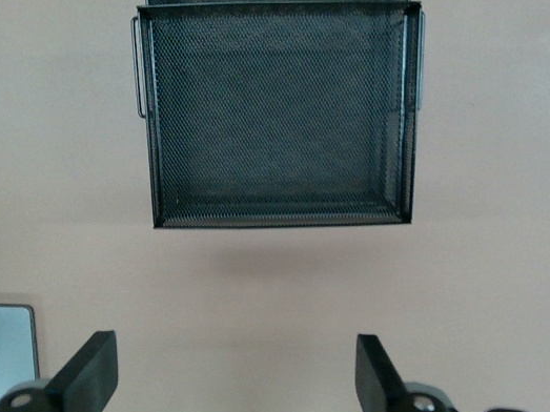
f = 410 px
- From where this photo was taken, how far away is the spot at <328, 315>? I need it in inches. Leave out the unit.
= 22.5
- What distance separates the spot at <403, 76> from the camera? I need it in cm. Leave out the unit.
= 38.8
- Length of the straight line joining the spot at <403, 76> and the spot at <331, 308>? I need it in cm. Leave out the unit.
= 32.5
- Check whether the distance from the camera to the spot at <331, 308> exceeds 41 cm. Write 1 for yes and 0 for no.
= 1
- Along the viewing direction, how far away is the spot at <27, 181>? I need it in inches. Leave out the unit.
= 20.6
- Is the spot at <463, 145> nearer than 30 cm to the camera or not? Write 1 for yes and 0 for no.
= 0
